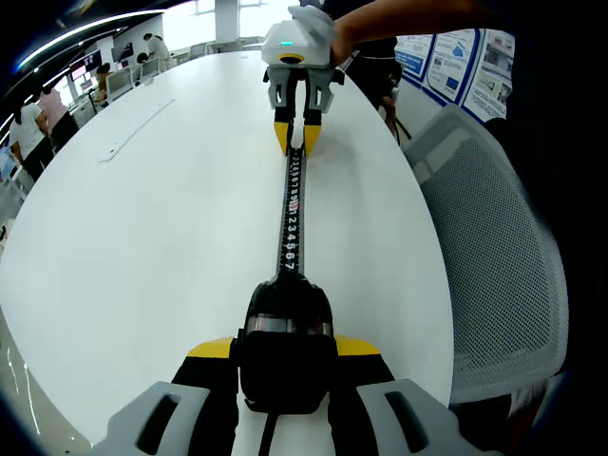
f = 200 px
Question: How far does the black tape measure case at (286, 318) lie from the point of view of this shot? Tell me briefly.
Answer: Maybe 8.0 cm.

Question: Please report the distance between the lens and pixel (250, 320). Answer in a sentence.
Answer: The camera is 8.2 cm from pixel (250, 320).

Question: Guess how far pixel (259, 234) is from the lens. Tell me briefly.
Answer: Around 20.3 cm.

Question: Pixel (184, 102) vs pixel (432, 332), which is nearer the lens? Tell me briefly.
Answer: Going with pixel (432, 332).

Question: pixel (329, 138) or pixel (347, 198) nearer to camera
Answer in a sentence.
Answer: Pretty sure it's pixel (347, 198).

